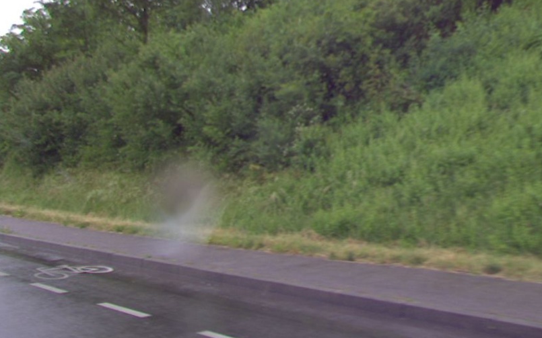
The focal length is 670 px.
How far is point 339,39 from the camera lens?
15537 millimetres

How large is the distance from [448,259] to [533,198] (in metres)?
1.71

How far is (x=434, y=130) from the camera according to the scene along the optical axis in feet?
39.3

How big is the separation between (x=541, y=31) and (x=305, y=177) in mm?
6276

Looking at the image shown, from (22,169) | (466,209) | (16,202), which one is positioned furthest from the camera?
(22,169)

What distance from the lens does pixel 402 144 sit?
12.6m

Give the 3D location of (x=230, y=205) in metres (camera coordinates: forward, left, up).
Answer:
(13.92, 0.77, -0.73)

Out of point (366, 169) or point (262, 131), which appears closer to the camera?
point (366, 169)

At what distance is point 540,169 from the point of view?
965 centimetres

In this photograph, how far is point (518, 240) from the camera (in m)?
8.57

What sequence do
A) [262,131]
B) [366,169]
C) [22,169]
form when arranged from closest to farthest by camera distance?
[366,169] → [262,131] → [22,169]

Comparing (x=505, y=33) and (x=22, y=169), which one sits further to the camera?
(x=22, y=169)

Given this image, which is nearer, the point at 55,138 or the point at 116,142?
the point at 116,142

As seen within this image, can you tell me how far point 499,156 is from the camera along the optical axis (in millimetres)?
10397

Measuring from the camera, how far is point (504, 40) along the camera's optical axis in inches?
582

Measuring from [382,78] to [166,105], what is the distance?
5814mm

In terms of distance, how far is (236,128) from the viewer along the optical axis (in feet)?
53.0

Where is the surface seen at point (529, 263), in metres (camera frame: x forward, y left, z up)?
(7.71, -3.10, -1.11)

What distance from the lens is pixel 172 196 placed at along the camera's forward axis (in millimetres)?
17136

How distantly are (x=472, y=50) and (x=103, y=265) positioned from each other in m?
9.23

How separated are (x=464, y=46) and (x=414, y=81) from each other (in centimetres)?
154

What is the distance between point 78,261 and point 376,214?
5.07 m

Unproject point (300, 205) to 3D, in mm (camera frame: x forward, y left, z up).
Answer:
(12574, -584, -669)
